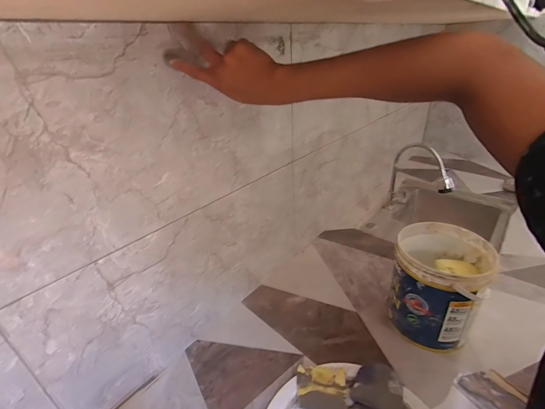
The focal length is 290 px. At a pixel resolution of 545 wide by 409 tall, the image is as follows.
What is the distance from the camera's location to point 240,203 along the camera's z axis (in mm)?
635

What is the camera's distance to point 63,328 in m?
0.413

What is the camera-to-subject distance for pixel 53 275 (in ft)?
1.274

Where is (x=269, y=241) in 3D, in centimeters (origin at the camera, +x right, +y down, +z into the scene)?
(-0.8, 9.5, 75.5)

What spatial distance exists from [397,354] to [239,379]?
316 millimetres

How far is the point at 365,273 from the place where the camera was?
785 millimetres

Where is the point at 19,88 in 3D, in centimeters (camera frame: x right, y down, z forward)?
(-26.9, -12.3, 30.9)

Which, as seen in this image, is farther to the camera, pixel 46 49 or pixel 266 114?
pixel 266 114

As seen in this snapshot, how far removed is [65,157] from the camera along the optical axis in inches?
14.20

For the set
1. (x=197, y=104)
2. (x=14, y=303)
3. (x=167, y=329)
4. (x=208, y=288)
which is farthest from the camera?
(x=208, y=288)

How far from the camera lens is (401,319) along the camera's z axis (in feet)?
1.958

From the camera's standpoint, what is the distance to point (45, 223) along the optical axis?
0.364 metres

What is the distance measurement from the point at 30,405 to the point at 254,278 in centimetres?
46.0

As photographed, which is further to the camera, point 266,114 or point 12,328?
point 266,114

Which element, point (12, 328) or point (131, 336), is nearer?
point (12, 328)

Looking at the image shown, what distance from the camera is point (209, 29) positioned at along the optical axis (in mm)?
474

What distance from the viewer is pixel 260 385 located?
1.804 feet

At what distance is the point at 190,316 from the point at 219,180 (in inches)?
11.51

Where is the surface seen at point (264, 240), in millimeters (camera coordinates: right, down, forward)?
(-20, 92, 736)

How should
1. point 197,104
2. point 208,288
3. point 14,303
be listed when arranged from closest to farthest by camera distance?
point 14,303, point 197,104, point 208,288

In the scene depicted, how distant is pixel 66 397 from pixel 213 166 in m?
0.437

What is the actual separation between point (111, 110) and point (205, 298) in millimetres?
416

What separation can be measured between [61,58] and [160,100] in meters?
0.124
